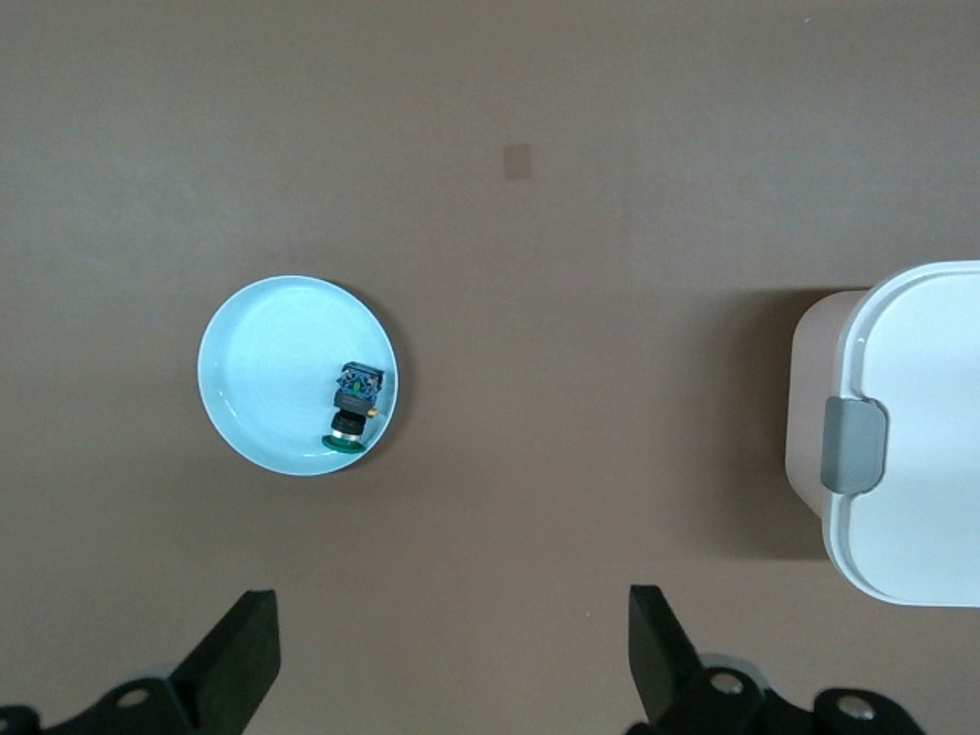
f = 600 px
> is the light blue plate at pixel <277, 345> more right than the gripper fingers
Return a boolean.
False
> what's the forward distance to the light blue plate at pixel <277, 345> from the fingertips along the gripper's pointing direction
15.4 inches.
